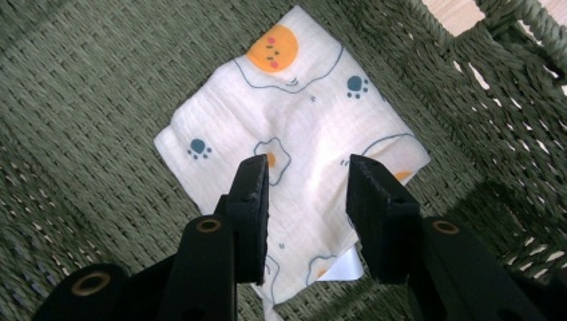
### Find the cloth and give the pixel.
(294,134)

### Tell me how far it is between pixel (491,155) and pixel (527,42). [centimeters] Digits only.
9.3

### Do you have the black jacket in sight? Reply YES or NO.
NO.

